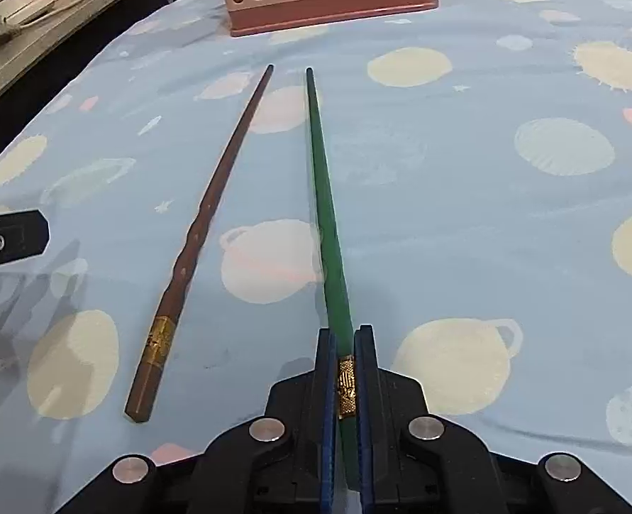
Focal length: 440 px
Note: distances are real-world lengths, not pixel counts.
Question: What is the Euclidean distance between the spot at pixel column 477, row 139 and the spot at pixel column 409, row 50? Round it.
Answer: The real-world distance between the spot at pixel column 477, row 139 and the spot at pixel column 409, row 50 is approximately 11 centimetres.

Question: How far is the spot at pixel column 409, row 50 from where the picture was taken? Round it.
Answer: The camera is separated from the spot at pixel column 409, row 50 by 27 centimetres.

Question: From the camera's point of view, is the spot at pixel column 606, row 365 or the spot at pixel column 546, row 469 farther away?
Answer: Looking at the spot at pixel column 546, row 469 and the spot at pixel column 606, row 365, the one further back is the spot at pixel column 606, row 365.

Question: Does the spot at pixel column 477, row 139 appear closer to the camera than the spot at pixel column 386, row 333 in this picture?
Answer: No.

